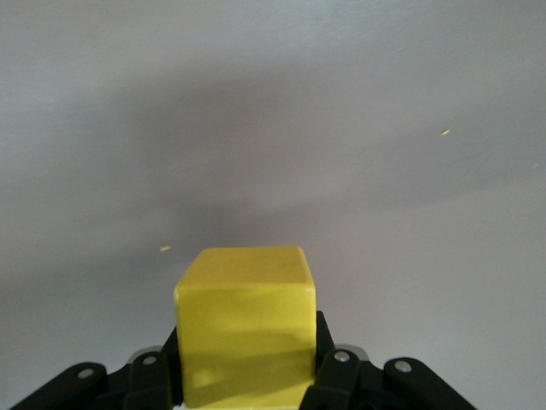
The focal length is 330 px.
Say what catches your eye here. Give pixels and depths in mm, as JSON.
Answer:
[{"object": "yellow block", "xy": [245, 329], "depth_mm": 115}]

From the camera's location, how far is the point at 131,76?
0.216 m

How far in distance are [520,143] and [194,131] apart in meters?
0.237

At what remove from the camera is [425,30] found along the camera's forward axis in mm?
207

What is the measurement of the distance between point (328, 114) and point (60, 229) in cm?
22.9

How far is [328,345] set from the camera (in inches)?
4.94

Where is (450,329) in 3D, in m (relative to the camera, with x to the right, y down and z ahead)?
(0.171, 0.120, 0.320)

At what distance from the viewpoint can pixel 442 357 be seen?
33.6 centimetres

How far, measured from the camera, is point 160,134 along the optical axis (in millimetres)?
233

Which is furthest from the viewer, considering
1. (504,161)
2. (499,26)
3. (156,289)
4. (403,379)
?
(156,289)

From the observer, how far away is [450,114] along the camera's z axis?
230 mm

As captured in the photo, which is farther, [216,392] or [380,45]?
[380,45]

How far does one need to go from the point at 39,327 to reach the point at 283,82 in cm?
31.6

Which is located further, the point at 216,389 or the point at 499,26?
the point at 499,26

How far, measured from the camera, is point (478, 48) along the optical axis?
0.695 ft

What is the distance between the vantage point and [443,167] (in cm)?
24.7

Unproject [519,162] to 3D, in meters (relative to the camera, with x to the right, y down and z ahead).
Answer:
(0.184, -0.033, 0.246)

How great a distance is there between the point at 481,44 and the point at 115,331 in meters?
0.378
